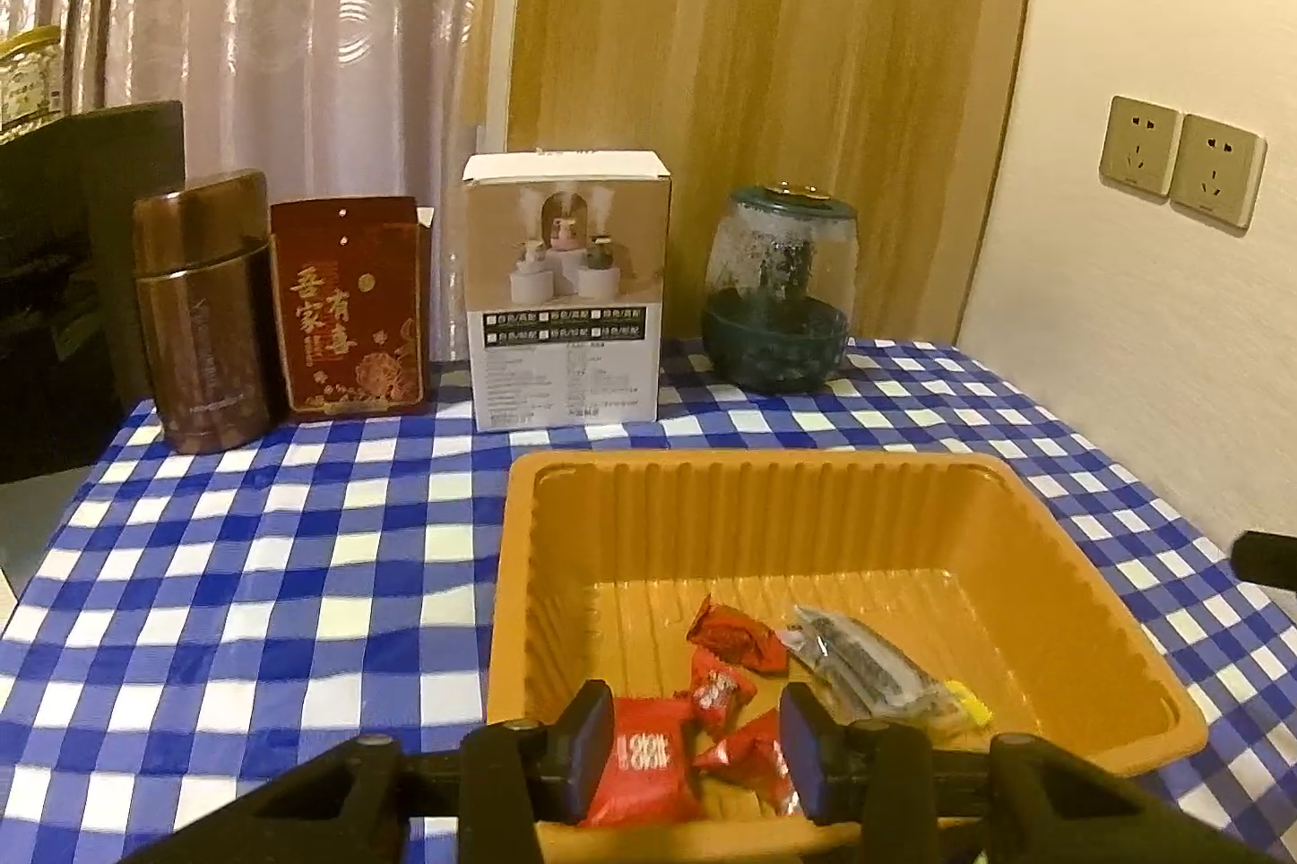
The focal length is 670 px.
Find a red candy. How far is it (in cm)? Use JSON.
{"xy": [739, 639], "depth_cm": 30.1}
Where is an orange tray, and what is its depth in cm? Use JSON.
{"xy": [938, 550], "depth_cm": 37.4}
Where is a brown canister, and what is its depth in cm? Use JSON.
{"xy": [202, 238], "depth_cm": 32.3}
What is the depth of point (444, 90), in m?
1.028
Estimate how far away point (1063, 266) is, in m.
0.561
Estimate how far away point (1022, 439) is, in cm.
54.6
